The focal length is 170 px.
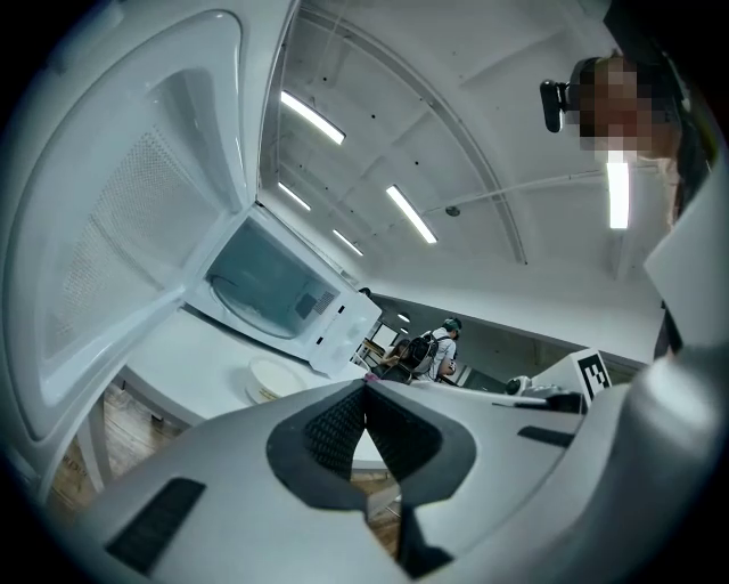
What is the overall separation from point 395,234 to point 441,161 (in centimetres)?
234.9

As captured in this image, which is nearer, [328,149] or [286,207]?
[328,149]

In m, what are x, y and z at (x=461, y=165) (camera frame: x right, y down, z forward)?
(1.480, -1.913, 2.008)

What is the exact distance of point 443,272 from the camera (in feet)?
13.121

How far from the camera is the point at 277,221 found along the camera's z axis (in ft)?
1.011

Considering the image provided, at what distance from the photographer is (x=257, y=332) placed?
1.103 feet

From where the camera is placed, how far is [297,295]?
1.986ft

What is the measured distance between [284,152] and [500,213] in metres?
5.215

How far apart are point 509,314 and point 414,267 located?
2.895m

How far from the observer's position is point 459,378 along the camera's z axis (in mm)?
4354

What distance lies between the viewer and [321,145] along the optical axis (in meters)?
3.022

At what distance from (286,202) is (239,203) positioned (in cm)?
608.3

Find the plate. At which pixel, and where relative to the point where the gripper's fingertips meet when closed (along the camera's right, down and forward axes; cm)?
[273,375], offset (-14.4, 7.3, 12.2)

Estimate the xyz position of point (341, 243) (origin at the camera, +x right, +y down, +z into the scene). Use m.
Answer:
(-0.787, -1.826, 6.064)

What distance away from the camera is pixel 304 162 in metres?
3.744

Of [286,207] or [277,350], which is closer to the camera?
[277,350]

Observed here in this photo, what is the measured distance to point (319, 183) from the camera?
14.081 ft

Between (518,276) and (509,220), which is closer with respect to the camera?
(509,220)
